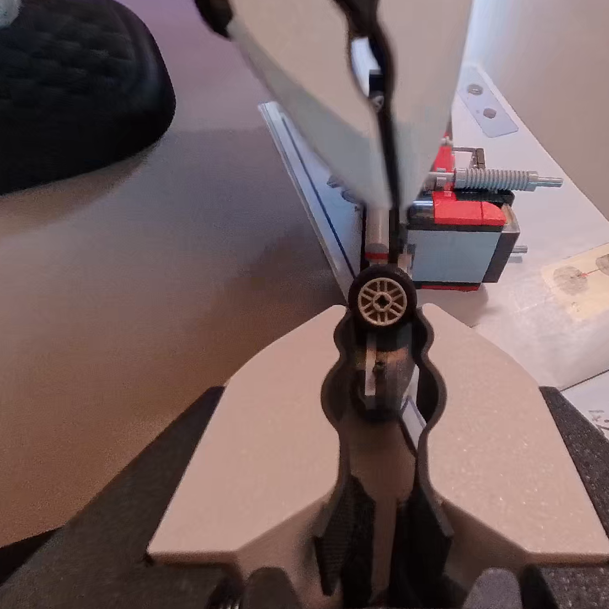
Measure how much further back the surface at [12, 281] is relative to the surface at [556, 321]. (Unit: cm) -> approximately 3.9 centimetres
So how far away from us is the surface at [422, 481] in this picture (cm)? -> approximately 7.0 centimetres
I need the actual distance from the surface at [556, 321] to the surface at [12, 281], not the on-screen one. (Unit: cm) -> approximately 21.9 centimetres
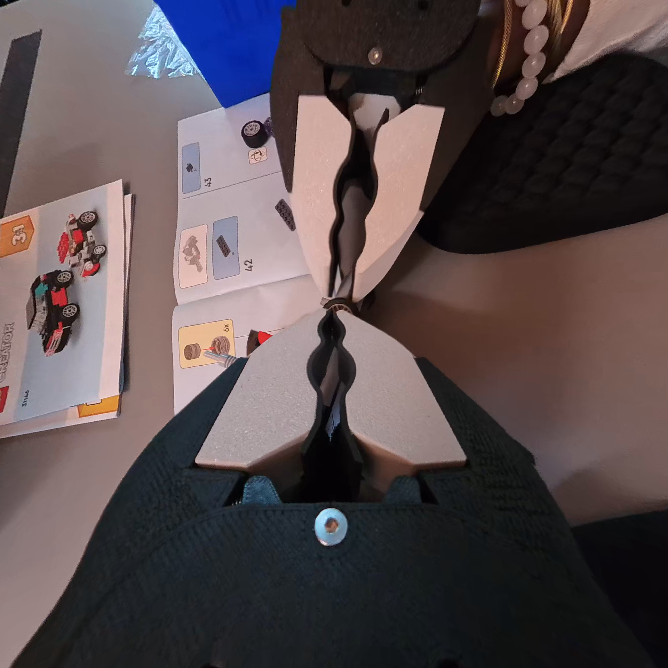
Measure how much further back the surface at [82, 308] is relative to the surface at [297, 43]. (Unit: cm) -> approximately 10.5 centimetres
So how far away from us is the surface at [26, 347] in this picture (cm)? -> approximately 22.5 centimetres
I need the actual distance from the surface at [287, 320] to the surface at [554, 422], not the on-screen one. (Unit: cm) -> approximately 17.0 centimetres
